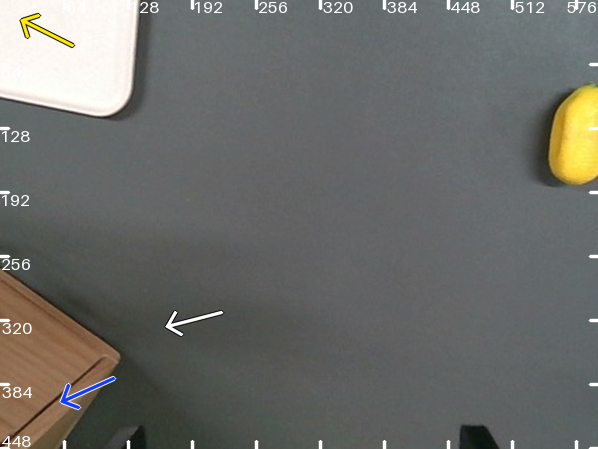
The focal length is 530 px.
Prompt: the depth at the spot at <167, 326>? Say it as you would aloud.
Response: fifty-nine centimetres

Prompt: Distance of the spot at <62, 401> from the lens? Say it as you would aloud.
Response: forty-nine centimetres

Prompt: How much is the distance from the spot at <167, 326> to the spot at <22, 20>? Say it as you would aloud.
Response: thirty-three centimetres

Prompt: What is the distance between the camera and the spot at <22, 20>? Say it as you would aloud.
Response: fifty-three centimetres

